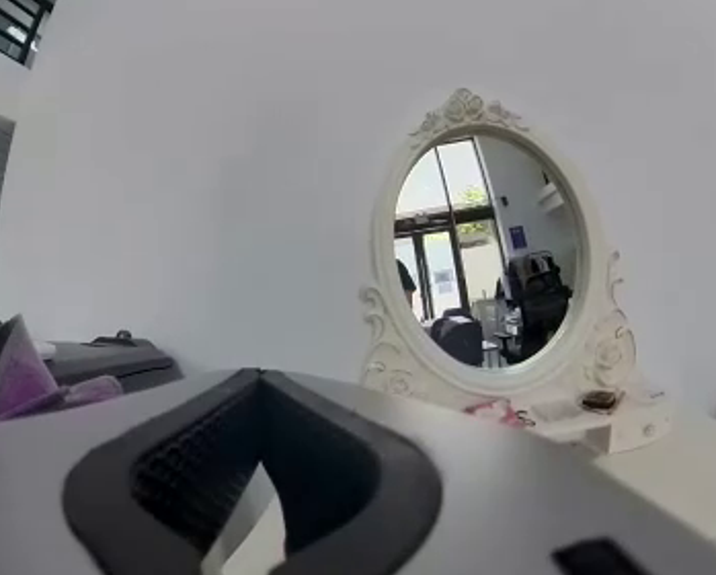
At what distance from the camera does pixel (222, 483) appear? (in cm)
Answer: 8.8
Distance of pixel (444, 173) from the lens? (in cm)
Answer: 75.9
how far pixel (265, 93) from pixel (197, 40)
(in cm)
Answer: 44.6
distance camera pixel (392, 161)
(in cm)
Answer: 72.8
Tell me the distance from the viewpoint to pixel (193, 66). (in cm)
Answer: 80.3
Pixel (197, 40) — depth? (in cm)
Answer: 80.1
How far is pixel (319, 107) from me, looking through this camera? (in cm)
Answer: 75.1
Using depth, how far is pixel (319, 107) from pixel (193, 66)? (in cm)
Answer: 54.0
